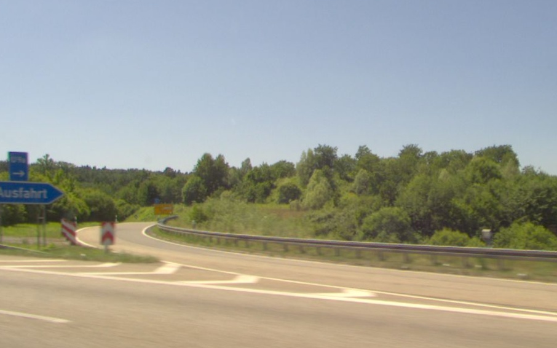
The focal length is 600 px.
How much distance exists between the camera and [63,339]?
24.3ft

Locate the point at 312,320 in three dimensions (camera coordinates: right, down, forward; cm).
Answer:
(48, 193, 821)

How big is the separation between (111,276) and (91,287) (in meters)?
2.10

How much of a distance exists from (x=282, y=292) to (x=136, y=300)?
257 centimetres

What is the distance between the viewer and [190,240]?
37.4 metres

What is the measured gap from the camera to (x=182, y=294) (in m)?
11.0

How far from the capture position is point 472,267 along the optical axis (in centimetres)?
1881

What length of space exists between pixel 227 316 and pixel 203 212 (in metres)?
52.9

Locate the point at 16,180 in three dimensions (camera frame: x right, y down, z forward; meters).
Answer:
(-11.39, 0.31, 28.08)

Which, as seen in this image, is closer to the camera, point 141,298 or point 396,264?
point 141,298

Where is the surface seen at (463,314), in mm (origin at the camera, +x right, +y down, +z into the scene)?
(2787, 2026, 8727)

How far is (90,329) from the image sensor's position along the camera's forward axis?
26.1 ft

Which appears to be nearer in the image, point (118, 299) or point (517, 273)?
point (118, 299)

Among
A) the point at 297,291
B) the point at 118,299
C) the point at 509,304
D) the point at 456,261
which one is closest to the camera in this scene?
the point at 509,304

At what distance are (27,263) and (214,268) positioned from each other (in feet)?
18.0

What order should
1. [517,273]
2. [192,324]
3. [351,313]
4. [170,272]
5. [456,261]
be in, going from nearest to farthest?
1. [192,324]
2. [351,313]
3. [170,272]
4. [517,273]
5. [456,261]

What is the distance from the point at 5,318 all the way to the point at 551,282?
13093 millimetres

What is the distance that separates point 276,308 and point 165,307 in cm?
173

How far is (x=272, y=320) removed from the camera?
8435mm

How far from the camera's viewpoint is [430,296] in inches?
425

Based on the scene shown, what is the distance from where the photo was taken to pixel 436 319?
826 cm

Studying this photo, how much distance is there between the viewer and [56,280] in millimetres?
13456

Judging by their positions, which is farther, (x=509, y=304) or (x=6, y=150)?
(x=6, y=150)
